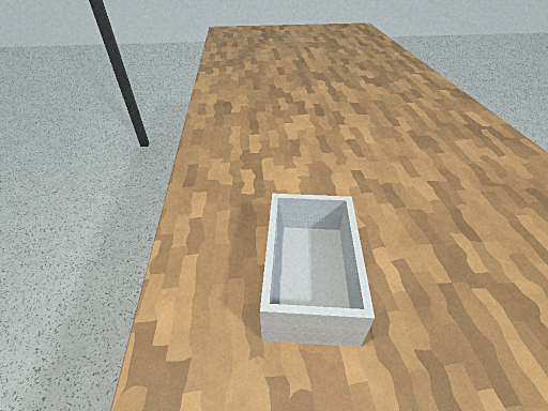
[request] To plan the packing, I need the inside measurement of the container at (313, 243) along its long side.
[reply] 0.131 m
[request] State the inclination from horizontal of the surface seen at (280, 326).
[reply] 90°
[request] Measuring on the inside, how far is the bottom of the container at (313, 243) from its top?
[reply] 0.050 m
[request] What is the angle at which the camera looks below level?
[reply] 43°
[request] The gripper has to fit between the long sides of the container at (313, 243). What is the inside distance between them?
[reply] 0.077 m
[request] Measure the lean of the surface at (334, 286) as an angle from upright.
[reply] 90°
